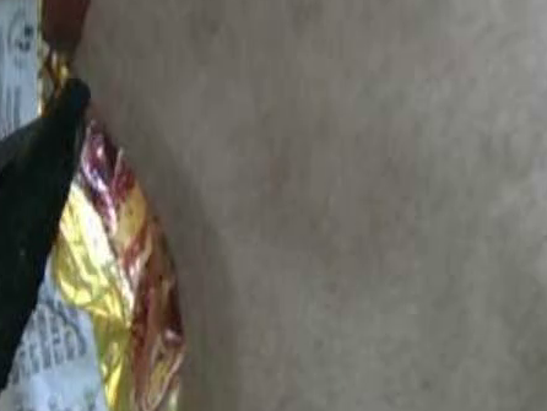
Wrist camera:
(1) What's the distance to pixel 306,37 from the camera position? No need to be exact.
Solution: Its depth is about 0.23m.
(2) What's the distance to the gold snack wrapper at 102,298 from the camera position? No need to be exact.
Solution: Its depth is about 0.20m.
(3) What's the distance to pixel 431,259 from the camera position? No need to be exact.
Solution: Its depth is about 0.22m.
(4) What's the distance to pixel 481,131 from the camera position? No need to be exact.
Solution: Its depth is about 0.23m.
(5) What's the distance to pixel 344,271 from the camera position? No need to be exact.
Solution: Its depth is about 0.22m.
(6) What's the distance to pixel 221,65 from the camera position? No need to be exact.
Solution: Its depth is about 0.23m.
